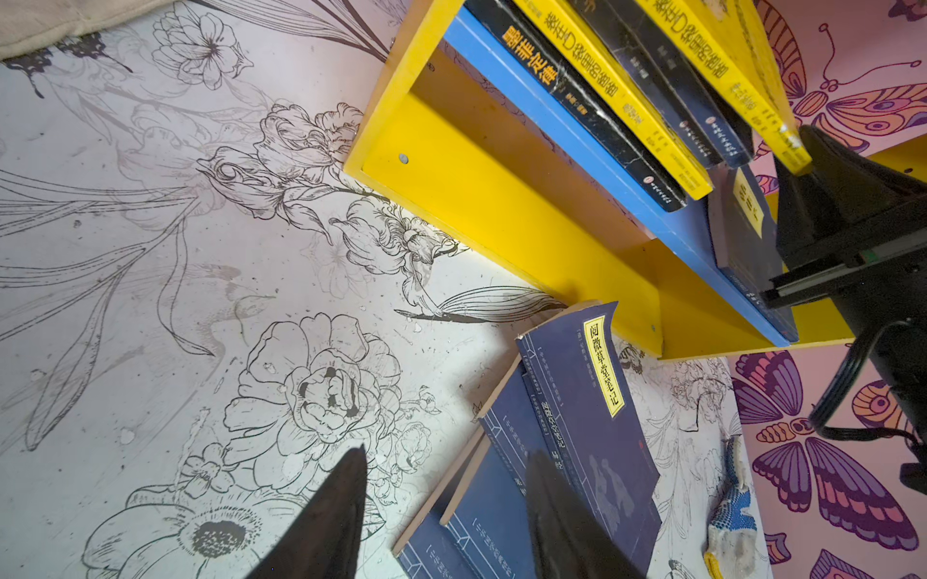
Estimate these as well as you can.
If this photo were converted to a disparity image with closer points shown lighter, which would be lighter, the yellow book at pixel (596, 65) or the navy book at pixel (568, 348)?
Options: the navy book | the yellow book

the yellow book

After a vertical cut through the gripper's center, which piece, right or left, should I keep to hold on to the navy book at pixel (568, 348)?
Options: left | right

right

